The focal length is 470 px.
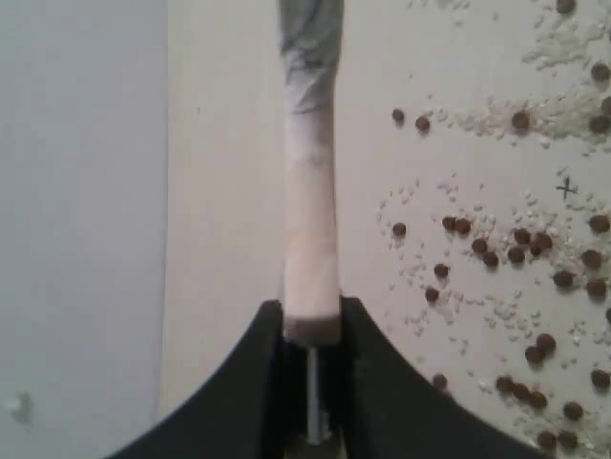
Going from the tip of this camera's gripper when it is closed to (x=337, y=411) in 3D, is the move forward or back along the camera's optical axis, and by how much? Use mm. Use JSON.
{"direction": "back", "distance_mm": 25}

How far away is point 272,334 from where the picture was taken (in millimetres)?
96

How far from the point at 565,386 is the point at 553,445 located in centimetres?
2.8

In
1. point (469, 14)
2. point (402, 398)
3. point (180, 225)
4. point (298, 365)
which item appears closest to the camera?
point (402, 398)

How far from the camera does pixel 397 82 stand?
28.5 cm

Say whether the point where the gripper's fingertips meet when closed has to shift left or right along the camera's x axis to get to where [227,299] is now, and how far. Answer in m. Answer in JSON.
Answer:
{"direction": "left", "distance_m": 0.065}

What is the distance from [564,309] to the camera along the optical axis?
214 millimetres

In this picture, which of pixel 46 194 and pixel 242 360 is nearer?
pixel 242 360

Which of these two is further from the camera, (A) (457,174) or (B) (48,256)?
(B) (48,256)

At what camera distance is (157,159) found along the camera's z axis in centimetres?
45.8

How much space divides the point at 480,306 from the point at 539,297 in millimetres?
29

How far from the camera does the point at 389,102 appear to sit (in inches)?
11.34

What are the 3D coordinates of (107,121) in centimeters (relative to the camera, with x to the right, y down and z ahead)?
(-17.3, -7.6, 41.7)

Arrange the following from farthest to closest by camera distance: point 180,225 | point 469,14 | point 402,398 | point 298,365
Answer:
point 180,225 → point 469,14 → point 298,365 → point 402,398

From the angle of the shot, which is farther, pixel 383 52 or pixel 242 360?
pixel 383 52

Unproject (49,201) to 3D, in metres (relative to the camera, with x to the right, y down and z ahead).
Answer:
(-0.202, -0.005, 0.377)

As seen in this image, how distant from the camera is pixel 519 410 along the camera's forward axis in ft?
0.74

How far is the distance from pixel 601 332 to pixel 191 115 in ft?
1.20

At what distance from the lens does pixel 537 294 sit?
22.3cm

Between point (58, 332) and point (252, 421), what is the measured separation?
0.37 meters

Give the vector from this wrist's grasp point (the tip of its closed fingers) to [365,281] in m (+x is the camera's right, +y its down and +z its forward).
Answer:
(0.037, 0.014, 0.175)

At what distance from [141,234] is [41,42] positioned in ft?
0.58

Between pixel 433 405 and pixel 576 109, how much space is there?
191mm

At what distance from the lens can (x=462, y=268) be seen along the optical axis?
25.0 cm

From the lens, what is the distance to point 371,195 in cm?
29.5

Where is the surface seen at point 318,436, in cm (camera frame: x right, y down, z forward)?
(0.3, 4.4, 9.2)

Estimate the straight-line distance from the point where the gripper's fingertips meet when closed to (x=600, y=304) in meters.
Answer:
0.15
